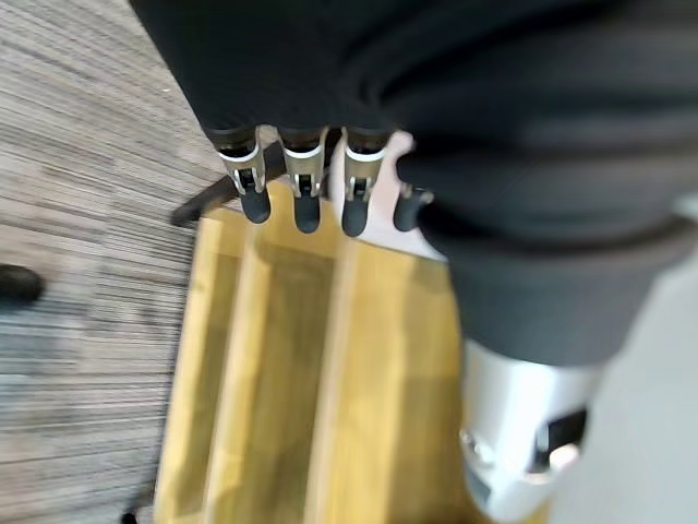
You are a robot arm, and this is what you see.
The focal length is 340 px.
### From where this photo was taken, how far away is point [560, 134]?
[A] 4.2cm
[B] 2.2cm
A

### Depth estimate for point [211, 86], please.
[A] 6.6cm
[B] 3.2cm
A

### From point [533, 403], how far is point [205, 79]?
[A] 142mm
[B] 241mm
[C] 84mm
C

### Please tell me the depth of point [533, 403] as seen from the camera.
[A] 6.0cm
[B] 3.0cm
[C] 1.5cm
A

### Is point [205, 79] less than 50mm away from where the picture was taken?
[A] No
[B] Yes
A

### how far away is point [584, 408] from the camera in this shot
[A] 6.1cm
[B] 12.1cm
A

